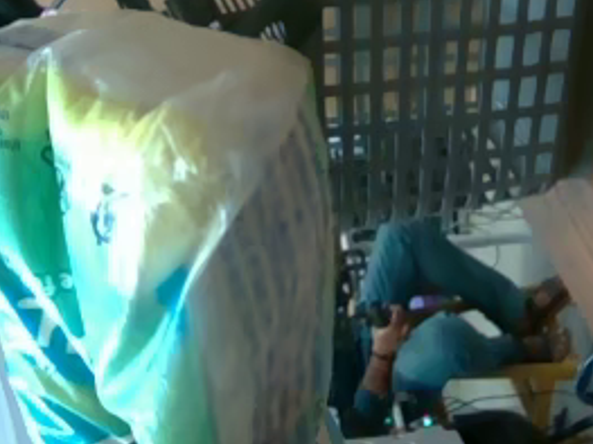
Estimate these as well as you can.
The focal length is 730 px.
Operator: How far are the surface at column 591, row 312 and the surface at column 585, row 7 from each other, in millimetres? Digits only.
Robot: 264
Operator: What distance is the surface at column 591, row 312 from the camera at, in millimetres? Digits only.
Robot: 673
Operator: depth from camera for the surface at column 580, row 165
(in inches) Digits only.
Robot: 26.5
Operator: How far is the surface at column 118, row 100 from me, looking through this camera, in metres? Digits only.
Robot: 0.068
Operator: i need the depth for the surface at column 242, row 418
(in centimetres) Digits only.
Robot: 7.4
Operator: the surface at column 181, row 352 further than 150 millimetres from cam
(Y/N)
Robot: N.
